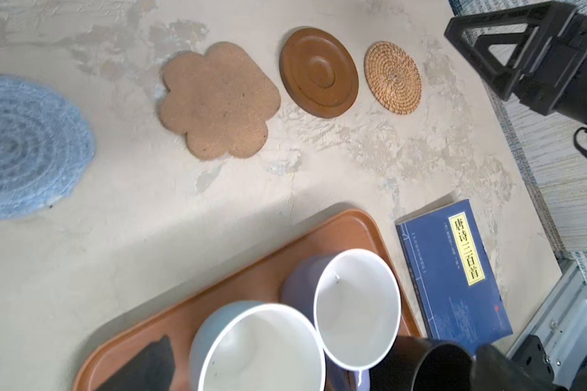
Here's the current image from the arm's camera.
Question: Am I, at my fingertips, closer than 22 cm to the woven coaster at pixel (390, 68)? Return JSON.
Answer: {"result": false}

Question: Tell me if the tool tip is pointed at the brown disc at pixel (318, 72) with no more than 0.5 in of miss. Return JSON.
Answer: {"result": false}

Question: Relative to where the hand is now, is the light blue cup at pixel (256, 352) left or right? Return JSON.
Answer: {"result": "left"}

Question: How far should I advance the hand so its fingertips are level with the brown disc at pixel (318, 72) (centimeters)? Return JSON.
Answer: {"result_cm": 35.2}

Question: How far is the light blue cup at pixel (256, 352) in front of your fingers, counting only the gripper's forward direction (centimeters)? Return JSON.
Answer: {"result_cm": 12.0}

